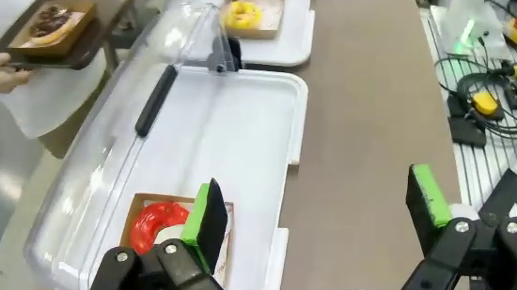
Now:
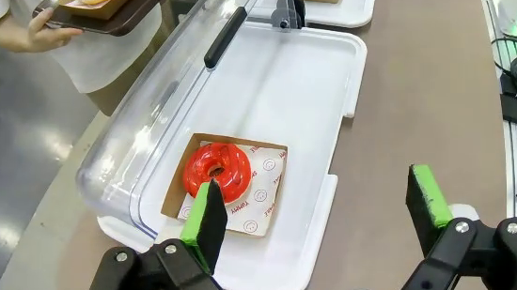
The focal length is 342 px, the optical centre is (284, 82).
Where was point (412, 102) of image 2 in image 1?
[358, 141]
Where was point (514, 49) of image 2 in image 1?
[459, 68]
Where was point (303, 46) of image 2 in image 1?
[241, 90]
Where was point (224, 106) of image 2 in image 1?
[164, 161]
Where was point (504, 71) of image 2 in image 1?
[450, 93]
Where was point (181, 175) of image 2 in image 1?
[129, 235]
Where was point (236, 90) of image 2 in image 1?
[175, 143]
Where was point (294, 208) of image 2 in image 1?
[247, 265]
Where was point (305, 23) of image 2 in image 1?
[242, 65]
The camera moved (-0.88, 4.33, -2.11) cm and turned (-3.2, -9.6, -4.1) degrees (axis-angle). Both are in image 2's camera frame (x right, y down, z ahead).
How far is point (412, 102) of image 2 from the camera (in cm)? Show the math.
Match in image 1: (358, 141)
Lens distortion: too large to triangulate
Depth: about 52.4 cm
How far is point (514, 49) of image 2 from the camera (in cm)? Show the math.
Match in image 1: (459, 68)
Lens distortion: too large to triangulate
Depth: about 78.1 cm
